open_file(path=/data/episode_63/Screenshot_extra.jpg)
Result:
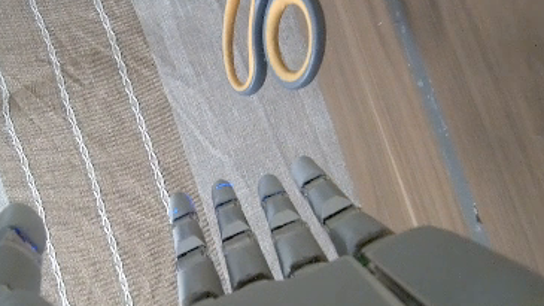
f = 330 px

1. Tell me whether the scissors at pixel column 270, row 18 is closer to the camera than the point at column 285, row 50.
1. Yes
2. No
1.
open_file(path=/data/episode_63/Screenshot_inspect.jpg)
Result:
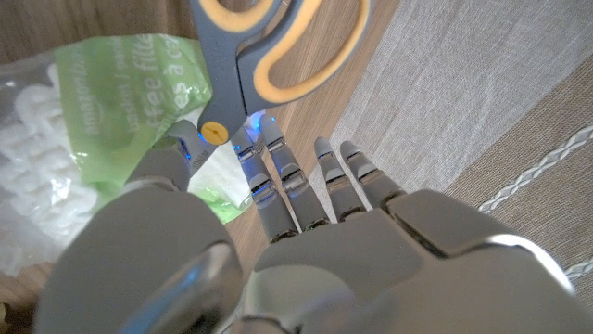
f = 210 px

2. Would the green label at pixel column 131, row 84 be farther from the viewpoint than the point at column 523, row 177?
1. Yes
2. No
2.
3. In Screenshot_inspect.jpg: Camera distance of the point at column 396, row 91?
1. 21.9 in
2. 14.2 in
2.
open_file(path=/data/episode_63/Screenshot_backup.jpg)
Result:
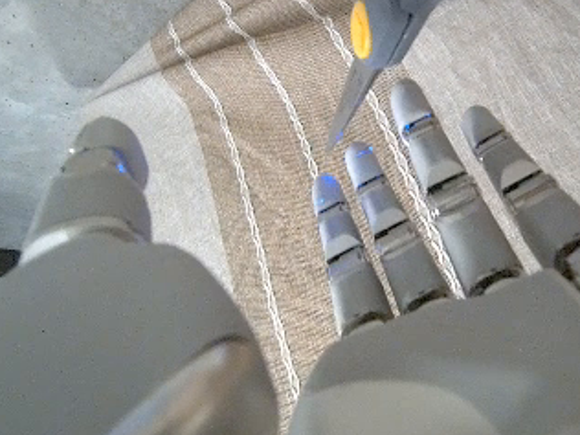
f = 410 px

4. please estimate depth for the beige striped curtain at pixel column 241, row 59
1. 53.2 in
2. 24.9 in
2.
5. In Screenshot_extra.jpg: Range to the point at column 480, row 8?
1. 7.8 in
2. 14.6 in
1.
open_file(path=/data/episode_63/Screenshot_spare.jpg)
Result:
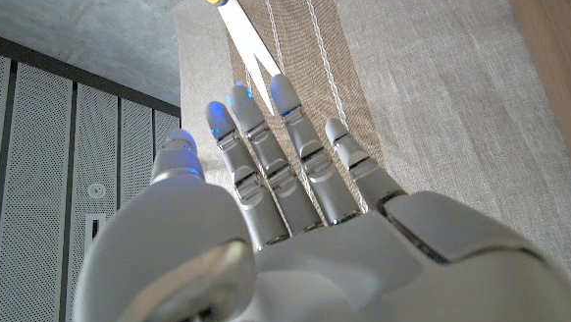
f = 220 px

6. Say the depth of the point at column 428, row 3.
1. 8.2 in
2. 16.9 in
2.
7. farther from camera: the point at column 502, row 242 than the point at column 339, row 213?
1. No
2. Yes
1.
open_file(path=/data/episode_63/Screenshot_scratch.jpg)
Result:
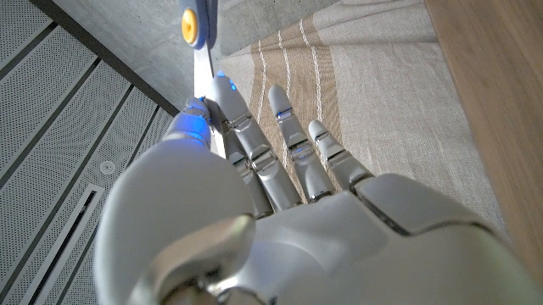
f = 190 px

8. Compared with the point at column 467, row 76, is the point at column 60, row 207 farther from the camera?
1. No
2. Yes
2.
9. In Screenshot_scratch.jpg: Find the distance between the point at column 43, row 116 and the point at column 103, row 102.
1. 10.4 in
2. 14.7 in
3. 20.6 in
1.
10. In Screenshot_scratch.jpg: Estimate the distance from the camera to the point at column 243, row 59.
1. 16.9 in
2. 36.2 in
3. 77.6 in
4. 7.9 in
2.
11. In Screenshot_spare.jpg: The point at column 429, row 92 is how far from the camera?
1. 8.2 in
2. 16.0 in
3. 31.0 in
2.
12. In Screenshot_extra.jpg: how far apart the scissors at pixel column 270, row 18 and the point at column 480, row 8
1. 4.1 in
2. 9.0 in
1.
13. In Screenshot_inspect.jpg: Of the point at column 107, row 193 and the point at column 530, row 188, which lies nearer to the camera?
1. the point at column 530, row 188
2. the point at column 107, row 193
2.
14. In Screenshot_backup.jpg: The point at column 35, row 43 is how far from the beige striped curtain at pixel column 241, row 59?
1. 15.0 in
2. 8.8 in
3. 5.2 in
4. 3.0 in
1.
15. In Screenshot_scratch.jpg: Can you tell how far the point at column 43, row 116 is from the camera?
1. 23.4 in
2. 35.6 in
2.
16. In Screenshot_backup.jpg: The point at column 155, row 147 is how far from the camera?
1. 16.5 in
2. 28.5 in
2.
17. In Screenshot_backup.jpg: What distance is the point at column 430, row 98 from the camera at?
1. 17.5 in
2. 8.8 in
1.
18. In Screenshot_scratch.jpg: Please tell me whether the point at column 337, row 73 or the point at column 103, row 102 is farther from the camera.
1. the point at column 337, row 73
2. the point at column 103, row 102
2.
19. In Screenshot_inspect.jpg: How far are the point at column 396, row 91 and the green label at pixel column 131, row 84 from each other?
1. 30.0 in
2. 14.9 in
2.
